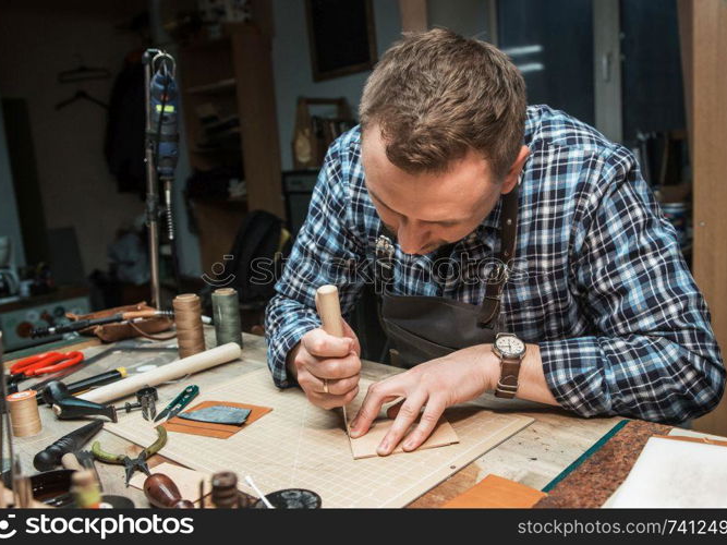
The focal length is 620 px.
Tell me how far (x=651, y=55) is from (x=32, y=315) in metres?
3.57

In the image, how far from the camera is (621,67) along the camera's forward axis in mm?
3280

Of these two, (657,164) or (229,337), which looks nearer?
(229,337)

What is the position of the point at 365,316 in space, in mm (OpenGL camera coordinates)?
(7, -142, -2002)

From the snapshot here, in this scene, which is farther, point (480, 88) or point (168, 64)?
point (168, 64)

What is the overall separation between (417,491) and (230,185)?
419 centimetres

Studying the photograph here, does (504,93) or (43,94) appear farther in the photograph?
(43,94)

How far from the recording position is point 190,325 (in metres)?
1.55

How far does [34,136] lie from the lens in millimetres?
5385

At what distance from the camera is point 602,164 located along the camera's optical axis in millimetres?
1249

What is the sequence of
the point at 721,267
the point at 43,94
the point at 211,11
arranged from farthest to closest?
1. the point at 43,94
2. the point at 211,11
3. the point at 721,267

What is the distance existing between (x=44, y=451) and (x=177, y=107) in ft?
3.52

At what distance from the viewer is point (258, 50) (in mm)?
4448

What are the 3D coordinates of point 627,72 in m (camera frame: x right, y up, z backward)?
(1.40, 1.06, -3.28)

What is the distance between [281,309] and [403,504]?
0.71 meters

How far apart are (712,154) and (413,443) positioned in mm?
1470

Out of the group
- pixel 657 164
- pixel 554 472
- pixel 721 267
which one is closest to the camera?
pixel 554 472

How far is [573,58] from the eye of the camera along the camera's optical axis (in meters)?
3.44

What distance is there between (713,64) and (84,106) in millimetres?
5297

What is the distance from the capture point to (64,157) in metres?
5.56

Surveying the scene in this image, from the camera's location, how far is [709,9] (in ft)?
5.99

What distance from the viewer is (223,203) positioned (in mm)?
5239

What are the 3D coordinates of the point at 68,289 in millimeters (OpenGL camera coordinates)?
(-1683, -96, -3547)
